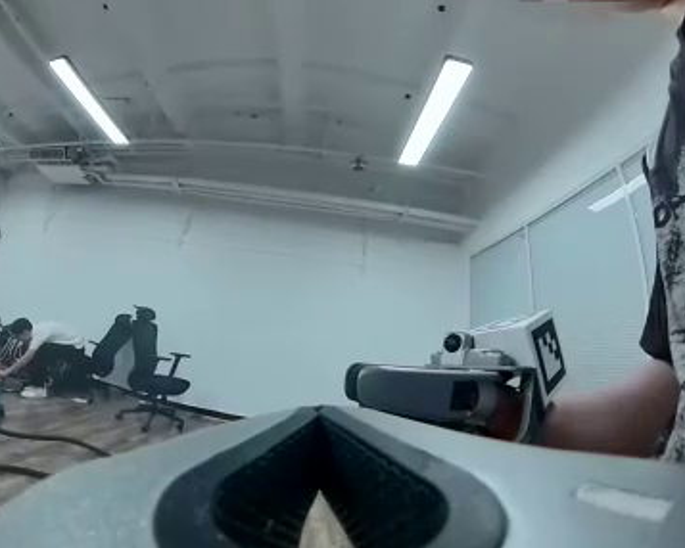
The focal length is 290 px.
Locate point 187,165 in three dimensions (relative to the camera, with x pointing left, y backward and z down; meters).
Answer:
(2.077, -3.467, -1.479)

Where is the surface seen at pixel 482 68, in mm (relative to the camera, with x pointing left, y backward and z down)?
(-1356, -2298, -1926)

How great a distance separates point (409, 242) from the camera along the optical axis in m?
3.863

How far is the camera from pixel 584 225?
1.895 m

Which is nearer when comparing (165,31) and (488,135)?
(165,31)

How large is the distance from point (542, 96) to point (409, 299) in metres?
2.690

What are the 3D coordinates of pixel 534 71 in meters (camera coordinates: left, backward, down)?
(-1.842, -2.173, -1.878)

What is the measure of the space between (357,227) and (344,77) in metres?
1.827

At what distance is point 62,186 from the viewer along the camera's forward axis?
11.070ft

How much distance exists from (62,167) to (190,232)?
2.229 metres

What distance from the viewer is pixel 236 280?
3.445 metres

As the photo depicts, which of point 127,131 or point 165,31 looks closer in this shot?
point 165,31

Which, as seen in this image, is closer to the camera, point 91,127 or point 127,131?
point 91,127

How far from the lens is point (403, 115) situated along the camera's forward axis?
10.196 ft

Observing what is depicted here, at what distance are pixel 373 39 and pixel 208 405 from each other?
4.243 meters

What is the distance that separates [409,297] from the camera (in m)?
3.650

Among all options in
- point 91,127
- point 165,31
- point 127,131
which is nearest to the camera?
point 165,31

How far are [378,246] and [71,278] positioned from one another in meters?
4.310

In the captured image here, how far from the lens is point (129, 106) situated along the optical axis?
2.871 meters

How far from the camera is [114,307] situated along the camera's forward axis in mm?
3119

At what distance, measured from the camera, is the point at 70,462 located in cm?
119.5

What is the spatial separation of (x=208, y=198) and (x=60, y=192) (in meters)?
2.683

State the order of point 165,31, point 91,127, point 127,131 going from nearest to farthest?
point 165,31
point 91,127
point 127,131
